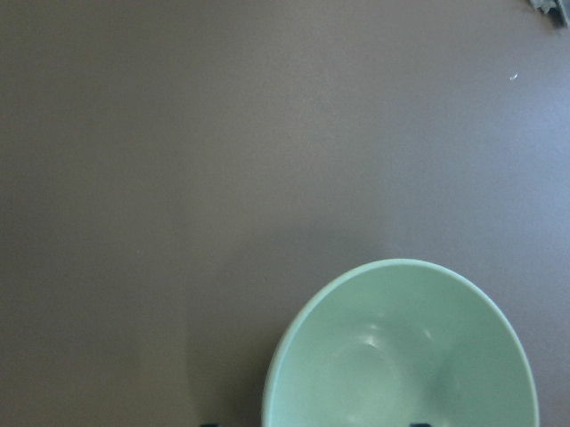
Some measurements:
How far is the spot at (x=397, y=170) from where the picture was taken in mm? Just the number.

249

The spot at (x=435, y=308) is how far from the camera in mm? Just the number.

203

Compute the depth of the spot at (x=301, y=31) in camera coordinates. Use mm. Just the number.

253

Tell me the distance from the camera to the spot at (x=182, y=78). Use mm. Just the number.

225

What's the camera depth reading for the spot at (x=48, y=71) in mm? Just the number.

207

